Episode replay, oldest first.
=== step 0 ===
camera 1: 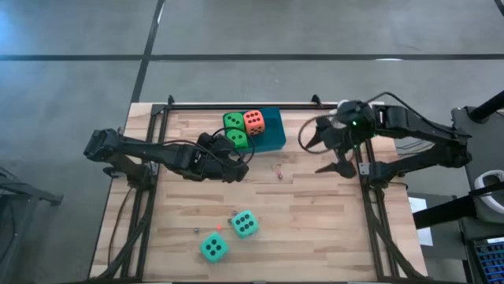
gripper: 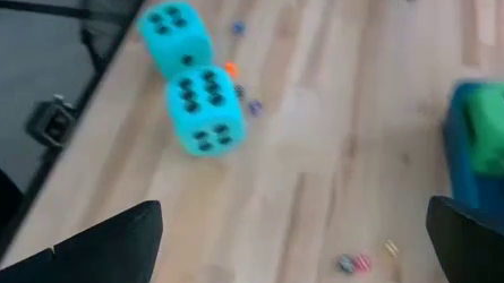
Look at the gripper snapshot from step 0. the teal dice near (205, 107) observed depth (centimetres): 42.2
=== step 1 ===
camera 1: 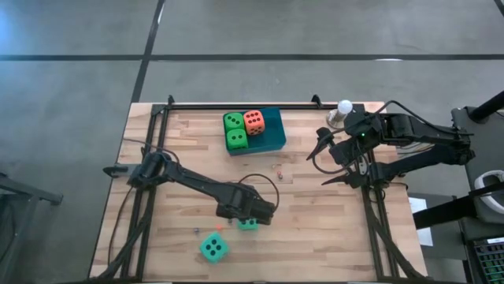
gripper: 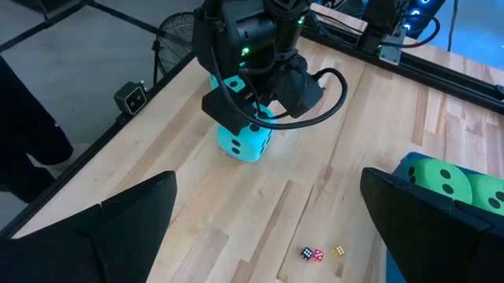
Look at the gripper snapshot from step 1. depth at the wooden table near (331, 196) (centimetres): 45.1
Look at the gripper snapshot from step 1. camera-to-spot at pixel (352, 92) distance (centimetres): 60.0
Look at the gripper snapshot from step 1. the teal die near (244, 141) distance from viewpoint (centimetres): 41.3
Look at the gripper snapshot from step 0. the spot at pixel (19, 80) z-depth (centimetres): 180.8
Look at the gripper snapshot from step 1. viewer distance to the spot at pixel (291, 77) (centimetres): 32.2
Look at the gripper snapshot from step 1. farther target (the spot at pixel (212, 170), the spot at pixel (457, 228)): spot at pixel (212, 170)
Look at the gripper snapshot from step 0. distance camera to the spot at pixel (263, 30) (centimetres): 59.2
